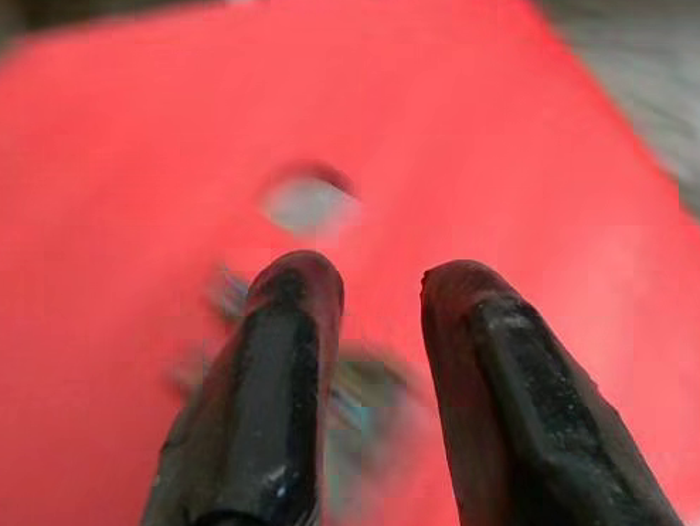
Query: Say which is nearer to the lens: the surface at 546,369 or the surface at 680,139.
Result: surface at 546,369
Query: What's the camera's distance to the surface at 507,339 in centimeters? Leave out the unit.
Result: 6.5
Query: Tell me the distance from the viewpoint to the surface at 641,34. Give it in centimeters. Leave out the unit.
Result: 98.0
